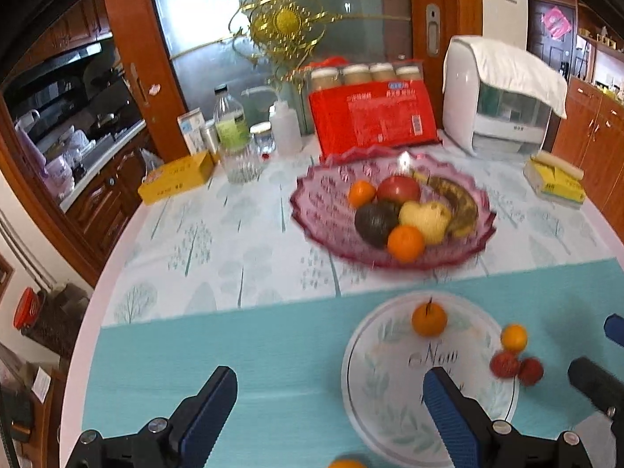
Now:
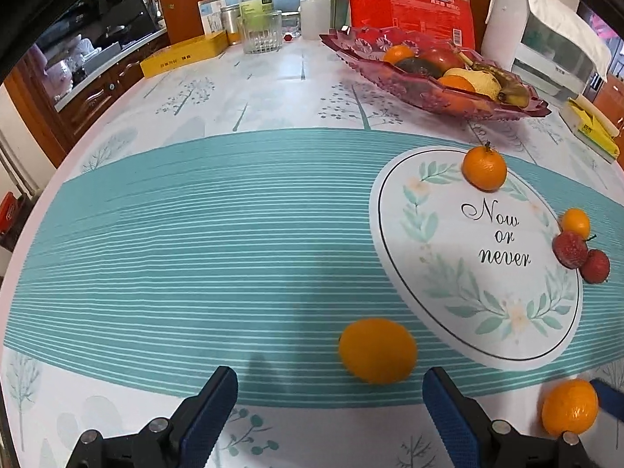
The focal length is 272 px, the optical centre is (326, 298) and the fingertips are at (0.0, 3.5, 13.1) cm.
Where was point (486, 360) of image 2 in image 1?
out of view
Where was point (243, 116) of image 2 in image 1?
[242, 286]
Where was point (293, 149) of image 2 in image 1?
[283, 326]
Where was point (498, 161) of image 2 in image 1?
[438, 312]
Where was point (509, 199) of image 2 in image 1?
[452, 336]
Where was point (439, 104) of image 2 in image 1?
[391, 267]
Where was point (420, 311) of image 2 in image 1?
[374, 447]
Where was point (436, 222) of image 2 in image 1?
[388, 380]
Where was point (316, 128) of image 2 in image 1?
[299, 303]
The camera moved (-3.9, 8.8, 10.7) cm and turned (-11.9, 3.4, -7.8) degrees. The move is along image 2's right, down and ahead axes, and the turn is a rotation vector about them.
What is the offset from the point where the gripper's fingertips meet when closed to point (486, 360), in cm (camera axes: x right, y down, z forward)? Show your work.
Match in image 1: out of view, so can't triangulate
Estimated depth ≈ 14.0 cm
Right of the camera ≈ 9.6 cm
Down from the camera ≈ 3.8 cm
From the fingertips = (right, down, depth) − fingertips = (9.6, 3.8, 14.0) − (0.0, 3.5, 13.1) = (9.6, 0.3, 0.9) cm
Between the fingers? no
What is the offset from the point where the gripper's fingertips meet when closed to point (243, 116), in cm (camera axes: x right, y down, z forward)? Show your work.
Match in image 1: (242, 286)
Lens distortion: too large to triangulate
Estimated depth ≈ 23.0 cm
Right of the camera ≈ -8.8 cm
Down from the camera ≈ -19.2 cm
From the fingertips = (right, down, depth) − fingertips = (-8.8, -19.2, 23.0) − (0.0, 3.5, 13.1) = (-8.8, -22.7, 9.9) cm
Between the fingers? no
